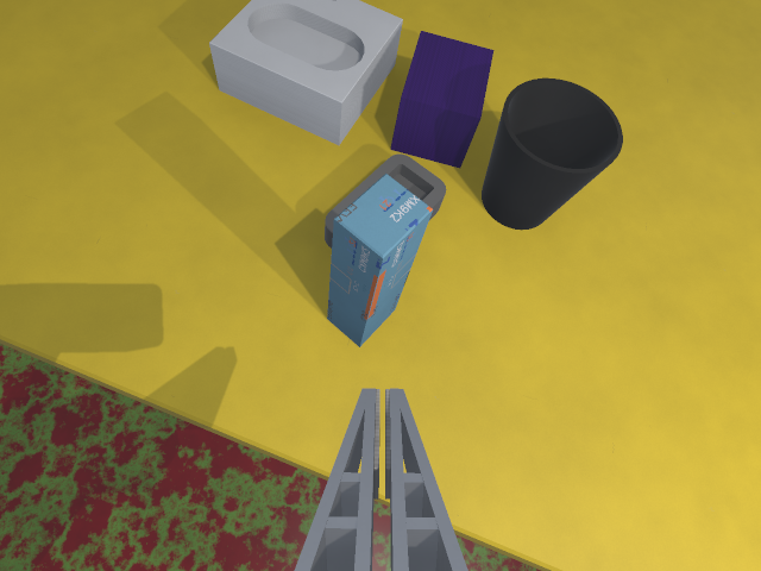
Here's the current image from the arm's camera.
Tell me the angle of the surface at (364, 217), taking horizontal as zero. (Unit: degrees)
0 degrees

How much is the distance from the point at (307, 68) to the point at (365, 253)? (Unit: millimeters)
195 mm

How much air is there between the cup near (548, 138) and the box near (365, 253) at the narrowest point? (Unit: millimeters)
94 mm

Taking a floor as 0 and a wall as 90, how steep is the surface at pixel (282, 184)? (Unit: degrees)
0 degrees

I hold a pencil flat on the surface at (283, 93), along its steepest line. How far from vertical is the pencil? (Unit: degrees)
0 degrees

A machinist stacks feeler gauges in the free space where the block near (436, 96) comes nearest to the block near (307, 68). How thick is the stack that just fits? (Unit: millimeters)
20 mm

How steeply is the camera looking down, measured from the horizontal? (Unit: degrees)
64 degrees

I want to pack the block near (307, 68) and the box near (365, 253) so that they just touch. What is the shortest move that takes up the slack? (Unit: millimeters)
115 mm

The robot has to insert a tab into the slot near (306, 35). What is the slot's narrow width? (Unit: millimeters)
47 mm

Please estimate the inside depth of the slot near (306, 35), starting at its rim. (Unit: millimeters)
13 mm

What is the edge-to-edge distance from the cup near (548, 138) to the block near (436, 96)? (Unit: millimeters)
14 mm

